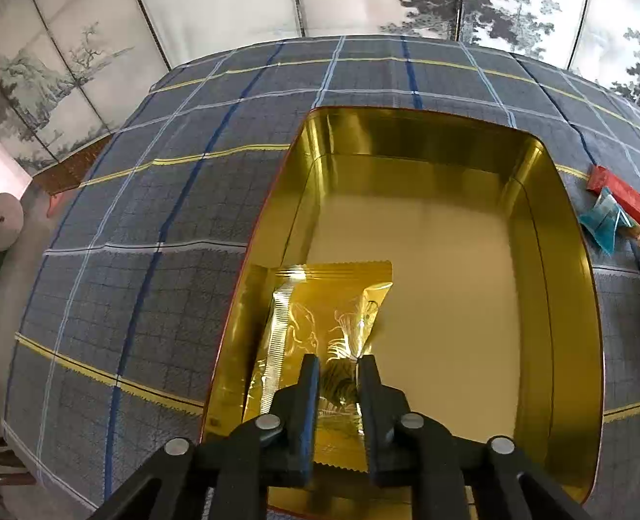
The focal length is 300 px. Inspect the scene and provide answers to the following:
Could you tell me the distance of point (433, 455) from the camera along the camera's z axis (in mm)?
55

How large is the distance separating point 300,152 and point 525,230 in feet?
0.557

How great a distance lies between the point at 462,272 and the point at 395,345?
0.212 feet

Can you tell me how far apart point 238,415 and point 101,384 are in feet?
0.434

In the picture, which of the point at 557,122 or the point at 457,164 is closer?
the point at 457,164

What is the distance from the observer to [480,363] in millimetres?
144

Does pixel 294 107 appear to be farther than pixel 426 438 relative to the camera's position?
Yes

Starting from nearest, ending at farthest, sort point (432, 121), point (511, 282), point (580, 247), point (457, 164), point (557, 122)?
point (580, 247) → point (511, 282) → point (432, 121) → point (457, 164) → point (557, 122)

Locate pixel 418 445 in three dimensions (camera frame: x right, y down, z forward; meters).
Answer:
(0.024, 0.045, 0.060)

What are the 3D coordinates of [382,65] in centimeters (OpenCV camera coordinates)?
(7.9, -26.4, 33.6)

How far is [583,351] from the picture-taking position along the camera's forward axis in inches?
4.00

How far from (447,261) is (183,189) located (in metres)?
0.228

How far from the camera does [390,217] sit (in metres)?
0.201

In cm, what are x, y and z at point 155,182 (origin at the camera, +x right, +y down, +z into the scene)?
(-16.8, -8.3, 26.7)

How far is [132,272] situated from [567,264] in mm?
310

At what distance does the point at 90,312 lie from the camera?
0.200 meters

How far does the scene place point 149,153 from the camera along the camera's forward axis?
0.992 feet

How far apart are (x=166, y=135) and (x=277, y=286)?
0.288 metres

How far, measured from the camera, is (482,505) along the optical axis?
0.045 metres

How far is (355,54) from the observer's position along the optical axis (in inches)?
14.37

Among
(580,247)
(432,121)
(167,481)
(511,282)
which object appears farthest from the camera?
(432,121)

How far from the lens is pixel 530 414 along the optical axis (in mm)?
121
